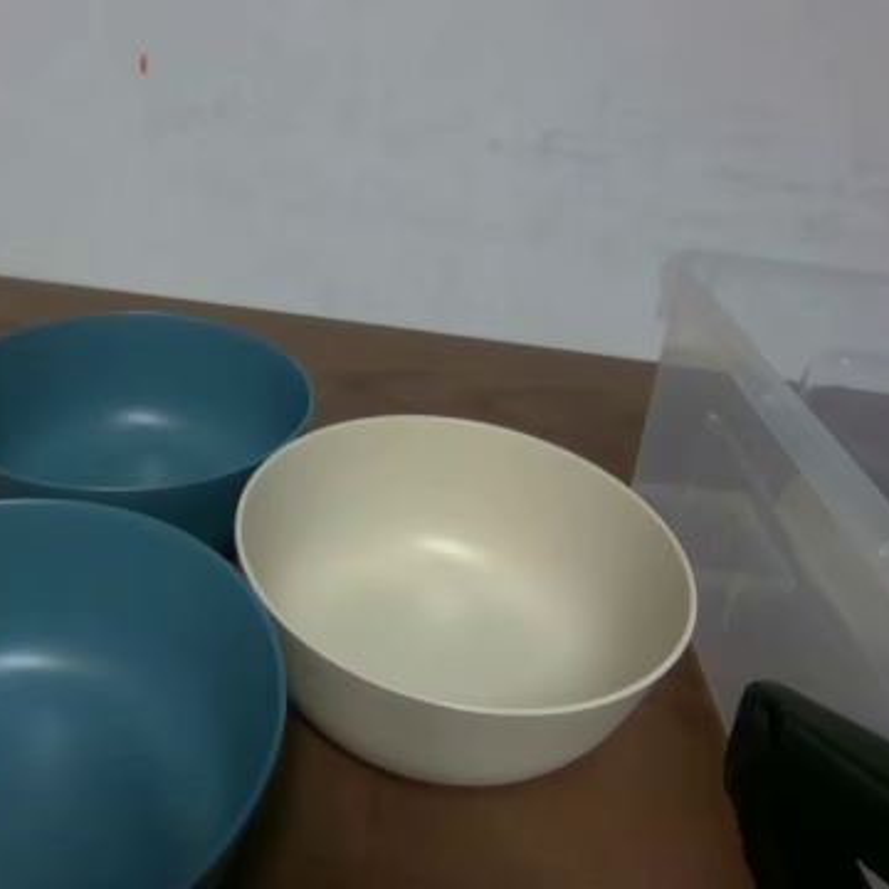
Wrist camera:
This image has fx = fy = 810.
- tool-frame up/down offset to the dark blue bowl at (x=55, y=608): 11.1 centimeters down.
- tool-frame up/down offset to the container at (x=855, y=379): 7.6 centimeters down.
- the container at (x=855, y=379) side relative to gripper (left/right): Right.
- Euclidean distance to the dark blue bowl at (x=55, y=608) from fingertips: 22.5 centimeters.
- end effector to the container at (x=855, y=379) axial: 30.9 centimeters.
